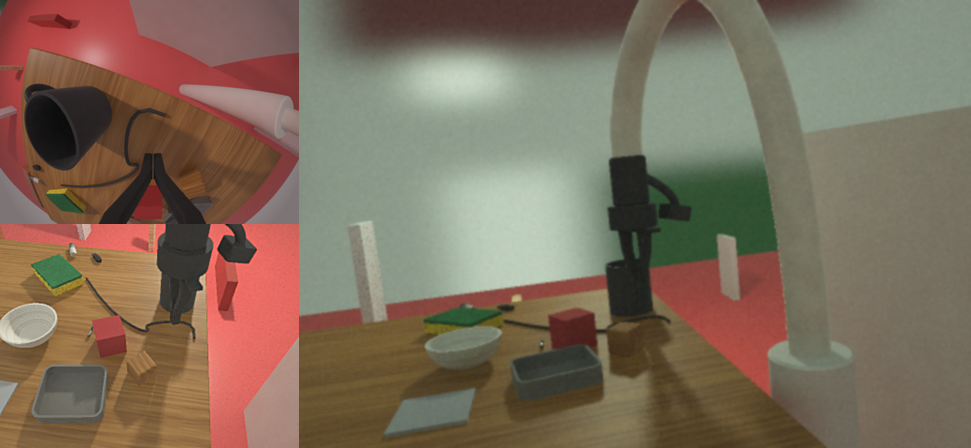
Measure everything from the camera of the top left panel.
Is the sponge at [66, 201] or the battery nearer my end effector?
The sponge

How far must the fingertips go to be at the plug in cm? Round it.
30 centimetres

